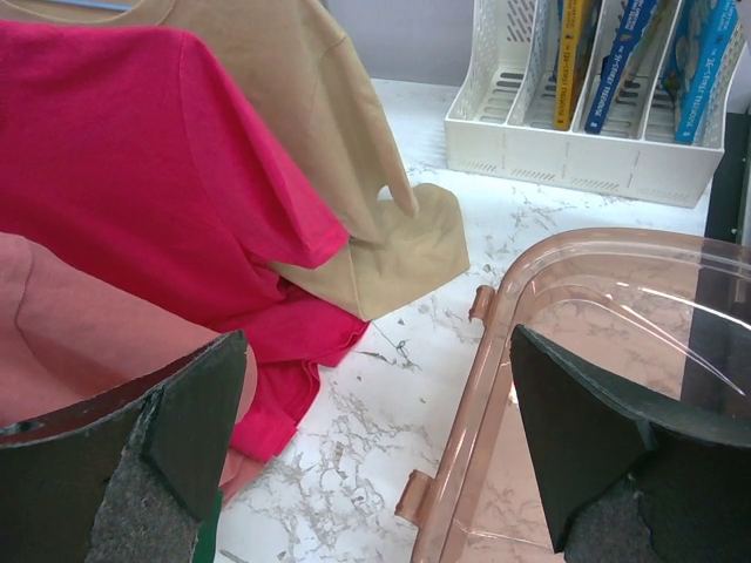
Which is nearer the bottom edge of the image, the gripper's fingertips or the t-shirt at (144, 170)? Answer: The gripper's fingertips
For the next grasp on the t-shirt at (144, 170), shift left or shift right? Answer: Left
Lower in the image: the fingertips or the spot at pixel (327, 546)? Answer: The spot at pixel (327, 546)
